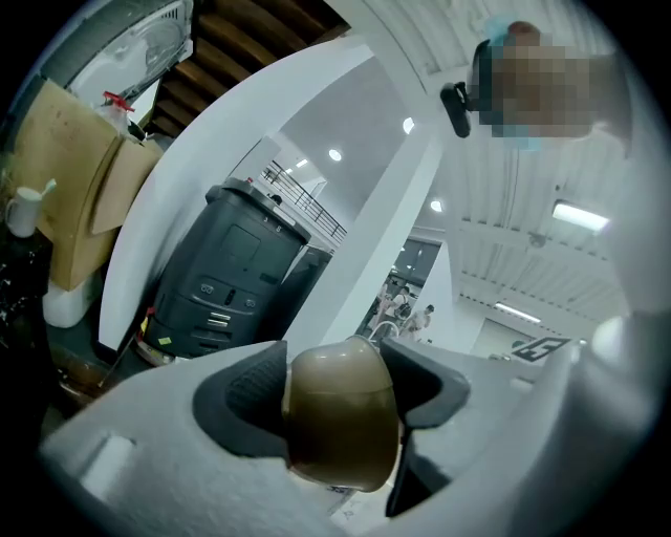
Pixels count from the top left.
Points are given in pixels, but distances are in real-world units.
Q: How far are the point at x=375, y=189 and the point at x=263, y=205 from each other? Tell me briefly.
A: Straight line: 65.9 centimetres.
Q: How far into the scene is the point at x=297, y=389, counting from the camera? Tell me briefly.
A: Approximately 9.1 centimetres.
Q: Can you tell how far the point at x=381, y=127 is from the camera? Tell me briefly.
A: It's roughly 287.6 centimetres from the lens.
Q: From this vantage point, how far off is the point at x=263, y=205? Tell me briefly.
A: 61.0 centimetres.
